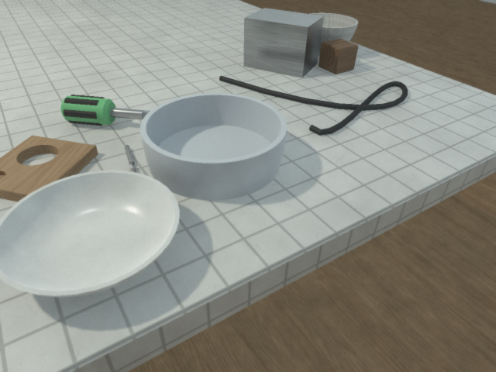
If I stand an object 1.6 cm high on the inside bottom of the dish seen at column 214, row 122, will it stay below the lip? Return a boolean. true
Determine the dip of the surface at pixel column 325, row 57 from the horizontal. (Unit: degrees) 90 degrees
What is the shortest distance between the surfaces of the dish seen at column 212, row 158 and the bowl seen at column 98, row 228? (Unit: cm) 1.5 cm
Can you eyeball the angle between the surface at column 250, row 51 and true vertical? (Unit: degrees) 0 degrees
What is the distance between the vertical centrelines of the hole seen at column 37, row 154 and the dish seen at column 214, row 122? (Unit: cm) 15.3 cm
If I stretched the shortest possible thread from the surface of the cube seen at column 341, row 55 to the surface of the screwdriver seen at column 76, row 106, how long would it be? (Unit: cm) 26.5 cm
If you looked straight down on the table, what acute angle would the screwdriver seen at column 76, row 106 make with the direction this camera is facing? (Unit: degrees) 84 degrees
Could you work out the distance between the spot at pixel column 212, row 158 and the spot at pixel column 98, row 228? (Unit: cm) 11.5 cm
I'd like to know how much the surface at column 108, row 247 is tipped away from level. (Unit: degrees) 0 degrees
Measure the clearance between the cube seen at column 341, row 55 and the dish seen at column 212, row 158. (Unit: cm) 20.0 cm
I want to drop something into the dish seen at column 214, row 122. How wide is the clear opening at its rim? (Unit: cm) 11.4 cm
